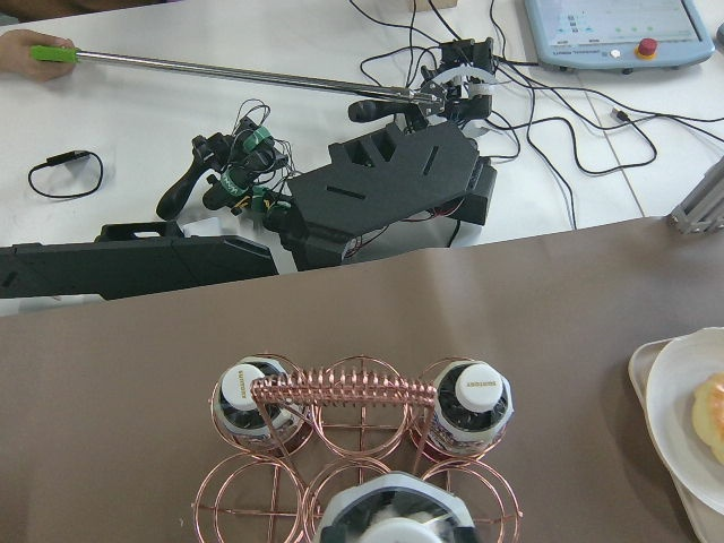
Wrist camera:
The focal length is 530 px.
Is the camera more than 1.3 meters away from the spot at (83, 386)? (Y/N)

N

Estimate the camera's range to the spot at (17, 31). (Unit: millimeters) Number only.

897

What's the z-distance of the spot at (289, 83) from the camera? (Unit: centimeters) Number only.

84.5

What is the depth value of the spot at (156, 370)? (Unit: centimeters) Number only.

59.3

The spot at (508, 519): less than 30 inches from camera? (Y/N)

Y

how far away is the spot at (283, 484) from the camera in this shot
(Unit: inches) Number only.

21.2

